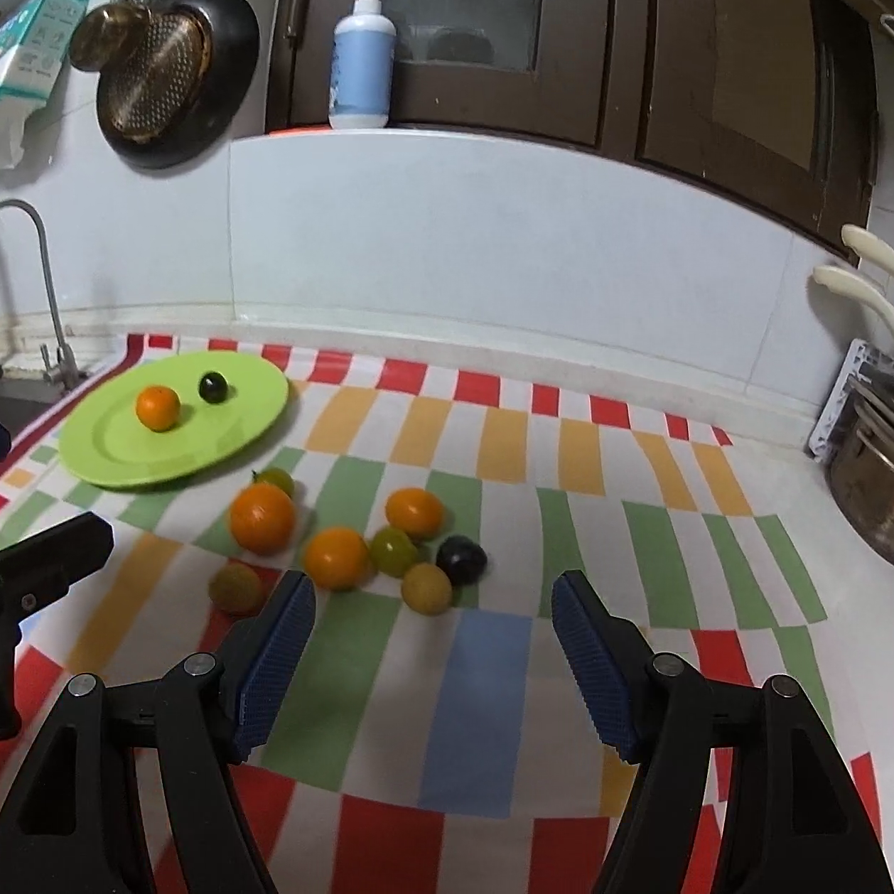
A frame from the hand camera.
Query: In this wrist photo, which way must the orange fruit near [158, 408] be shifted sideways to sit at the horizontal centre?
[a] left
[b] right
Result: [b] right
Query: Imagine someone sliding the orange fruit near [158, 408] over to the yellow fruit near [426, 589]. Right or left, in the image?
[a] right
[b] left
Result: [a] right
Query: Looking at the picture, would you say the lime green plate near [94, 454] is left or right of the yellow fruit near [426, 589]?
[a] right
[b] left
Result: [b] left
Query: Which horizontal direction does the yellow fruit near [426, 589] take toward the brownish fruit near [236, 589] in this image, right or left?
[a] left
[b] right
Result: [a] left
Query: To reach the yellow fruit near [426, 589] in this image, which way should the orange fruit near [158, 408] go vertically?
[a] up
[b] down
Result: [b] down
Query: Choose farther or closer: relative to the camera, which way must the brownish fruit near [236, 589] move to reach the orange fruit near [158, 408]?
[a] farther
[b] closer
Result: [a] farther
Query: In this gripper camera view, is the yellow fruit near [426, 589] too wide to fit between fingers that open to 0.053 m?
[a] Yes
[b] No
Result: [b] No
